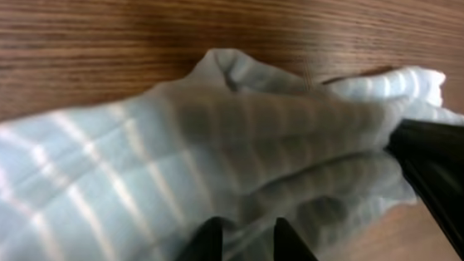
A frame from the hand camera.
Projected onto the approach axis, the distance from the fingertips to the striped cloth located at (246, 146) comes to 2.1 centimeters.
Depth aside, aligning with the striped cloth needs a move of 0.1 centimeters to the left and 2.2 centimeters up.
